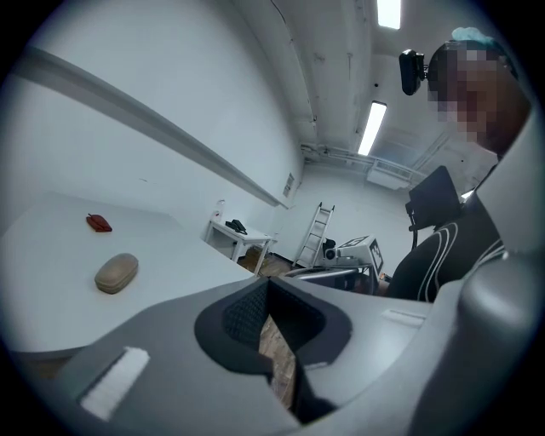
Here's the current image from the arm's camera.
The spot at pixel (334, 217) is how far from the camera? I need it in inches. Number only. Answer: 126.6
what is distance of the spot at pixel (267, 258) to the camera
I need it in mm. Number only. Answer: 3141
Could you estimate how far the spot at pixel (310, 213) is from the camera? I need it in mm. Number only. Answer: 3440
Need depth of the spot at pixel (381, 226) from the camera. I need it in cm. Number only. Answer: 276.2
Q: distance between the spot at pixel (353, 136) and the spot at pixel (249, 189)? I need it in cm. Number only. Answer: 242.8
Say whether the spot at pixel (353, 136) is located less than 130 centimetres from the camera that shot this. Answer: No
